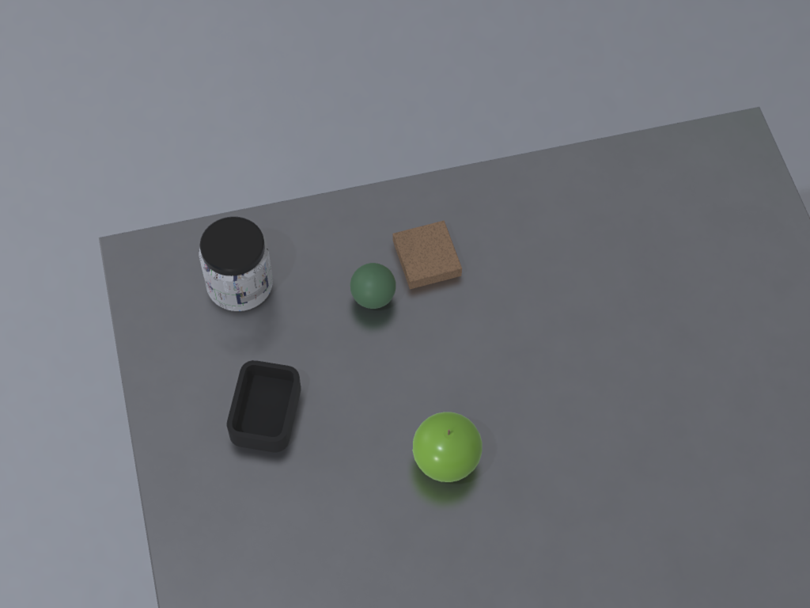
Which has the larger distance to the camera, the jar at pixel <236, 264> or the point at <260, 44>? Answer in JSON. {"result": "point at <260, 44>"}
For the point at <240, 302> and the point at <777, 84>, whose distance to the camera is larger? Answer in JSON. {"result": "point at <777, 84>"}
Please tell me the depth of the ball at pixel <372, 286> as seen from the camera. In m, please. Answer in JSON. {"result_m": 1.67}
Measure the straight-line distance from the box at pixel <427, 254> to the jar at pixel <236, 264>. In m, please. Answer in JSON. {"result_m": 0.25}
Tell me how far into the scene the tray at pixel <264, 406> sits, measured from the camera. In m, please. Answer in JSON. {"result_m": 1.64}
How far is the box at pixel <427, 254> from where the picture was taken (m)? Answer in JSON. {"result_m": 1.73}
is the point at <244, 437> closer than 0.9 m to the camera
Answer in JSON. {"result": false}
